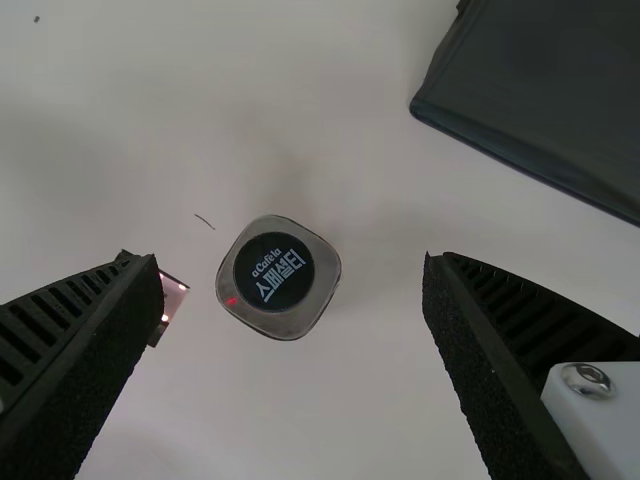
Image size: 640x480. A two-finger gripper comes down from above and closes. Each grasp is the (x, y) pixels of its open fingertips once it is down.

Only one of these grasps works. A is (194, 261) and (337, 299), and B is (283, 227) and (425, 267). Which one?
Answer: A

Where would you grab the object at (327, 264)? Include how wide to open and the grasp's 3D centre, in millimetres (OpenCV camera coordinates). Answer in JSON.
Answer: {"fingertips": [[219, 313], [344, 242]], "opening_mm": 78, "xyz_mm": [-21, 21, 216]}

